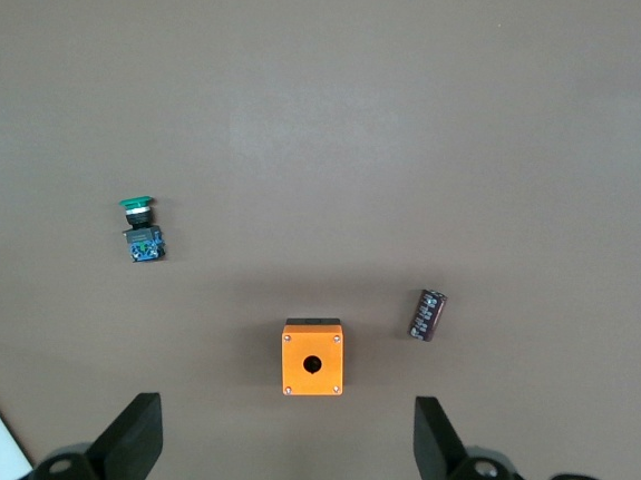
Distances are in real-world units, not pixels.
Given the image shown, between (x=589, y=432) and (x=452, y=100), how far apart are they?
492mm

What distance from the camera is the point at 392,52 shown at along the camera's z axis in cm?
52.9

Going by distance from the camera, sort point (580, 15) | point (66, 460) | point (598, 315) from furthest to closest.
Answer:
point (598, 315) > point (580, 15) > point (66, 460)

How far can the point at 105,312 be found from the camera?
567mm

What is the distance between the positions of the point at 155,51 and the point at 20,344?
0.425m

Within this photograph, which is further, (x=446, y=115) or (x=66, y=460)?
(x=446, y=115)

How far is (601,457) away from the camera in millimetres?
593

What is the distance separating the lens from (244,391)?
1.904 ft

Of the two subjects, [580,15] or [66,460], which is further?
[580,15]

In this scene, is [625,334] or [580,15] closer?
[580,15]

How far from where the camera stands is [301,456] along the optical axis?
0.592 m

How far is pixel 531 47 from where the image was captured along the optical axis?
52.8cm

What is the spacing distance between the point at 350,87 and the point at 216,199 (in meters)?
0.218

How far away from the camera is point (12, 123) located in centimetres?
53.8

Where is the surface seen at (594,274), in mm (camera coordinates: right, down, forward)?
(361, 46, 562)

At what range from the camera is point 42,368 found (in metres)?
0.576

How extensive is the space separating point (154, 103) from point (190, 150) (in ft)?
0.237

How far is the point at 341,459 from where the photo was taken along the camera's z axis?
1.945ft

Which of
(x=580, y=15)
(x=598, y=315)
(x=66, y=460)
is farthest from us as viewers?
(x=598, y=315)

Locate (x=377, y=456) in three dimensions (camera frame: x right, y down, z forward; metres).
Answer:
(0.079, 0.302, 0.593)

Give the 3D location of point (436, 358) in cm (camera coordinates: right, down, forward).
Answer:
(15.6, 15.9, 57.5)

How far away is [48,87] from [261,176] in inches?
11.19

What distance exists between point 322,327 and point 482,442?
289 millimetres
